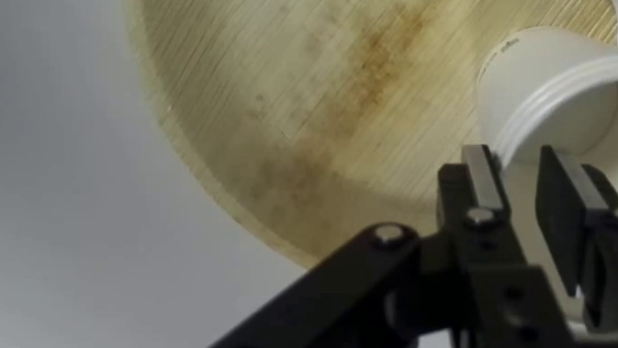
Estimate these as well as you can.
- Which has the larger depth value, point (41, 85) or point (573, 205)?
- Point (41, 85).
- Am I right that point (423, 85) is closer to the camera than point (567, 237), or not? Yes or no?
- No.
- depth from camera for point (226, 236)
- 0.319 m.
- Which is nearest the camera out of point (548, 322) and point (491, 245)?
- Point (548, 322).
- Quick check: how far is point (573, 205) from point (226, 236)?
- 0.208 m.
